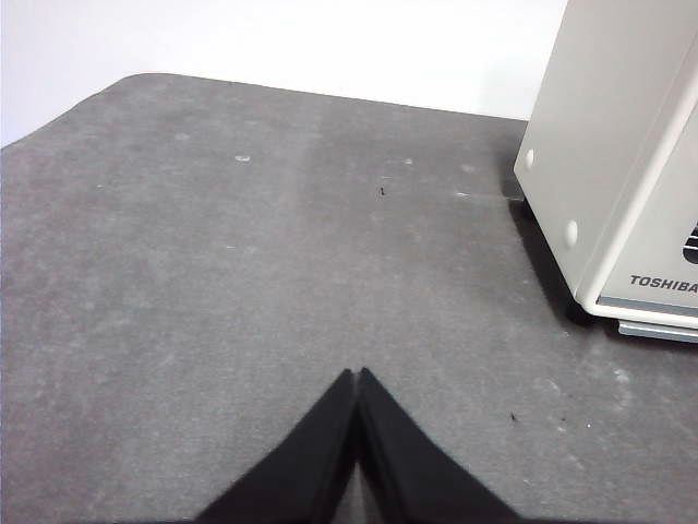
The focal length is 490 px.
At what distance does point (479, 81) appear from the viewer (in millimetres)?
693

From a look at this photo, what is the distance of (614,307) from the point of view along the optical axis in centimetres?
30.8

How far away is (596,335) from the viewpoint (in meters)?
0.334

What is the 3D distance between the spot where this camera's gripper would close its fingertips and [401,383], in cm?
16.2

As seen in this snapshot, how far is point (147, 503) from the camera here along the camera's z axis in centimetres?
20.8

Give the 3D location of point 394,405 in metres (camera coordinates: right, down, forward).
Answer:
(0.007, 0.028, 0.097)

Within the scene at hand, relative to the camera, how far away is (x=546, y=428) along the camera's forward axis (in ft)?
0.872

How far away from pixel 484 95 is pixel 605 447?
55.8 centimetres

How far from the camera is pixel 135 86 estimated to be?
64.6 centimetres

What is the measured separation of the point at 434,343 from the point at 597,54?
21.7 centimetres

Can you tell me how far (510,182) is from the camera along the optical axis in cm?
53.0

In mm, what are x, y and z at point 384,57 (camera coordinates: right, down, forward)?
(37, -281, 680)

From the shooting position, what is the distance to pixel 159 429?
238 millimetres

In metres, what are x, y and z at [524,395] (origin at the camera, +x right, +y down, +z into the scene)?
(0.095, 0.076, 0.282)

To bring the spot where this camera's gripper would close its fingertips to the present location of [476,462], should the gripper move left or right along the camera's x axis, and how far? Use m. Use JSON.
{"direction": "right", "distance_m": 0.057}

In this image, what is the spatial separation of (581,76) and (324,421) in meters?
0.340

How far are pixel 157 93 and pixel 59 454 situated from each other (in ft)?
1.726

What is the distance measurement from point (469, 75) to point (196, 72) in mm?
382

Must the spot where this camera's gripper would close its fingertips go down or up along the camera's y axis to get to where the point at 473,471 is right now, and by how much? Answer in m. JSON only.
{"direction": "down", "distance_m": 0.070}

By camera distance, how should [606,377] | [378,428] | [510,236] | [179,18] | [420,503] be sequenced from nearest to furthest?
[420,503] → [378,428] → [606,377] → [510,236] → [179,18]

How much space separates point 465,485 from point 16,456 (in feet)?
0.745

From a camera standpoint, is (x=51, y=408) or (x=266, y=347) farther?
(x=266, y=347)

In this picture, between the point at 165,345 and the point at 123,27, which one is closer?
the point at 165,345

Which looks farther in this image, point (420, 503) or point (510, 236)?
point (510, 236)

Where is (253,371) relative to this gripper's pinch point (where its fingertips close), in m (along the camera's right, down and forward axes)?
(-0.058, 0.031, 0.150)

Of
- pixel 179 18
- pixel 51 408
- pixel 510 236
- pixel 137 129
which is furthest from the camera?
pixel 179 18

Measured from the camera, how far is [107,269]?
1.093ft
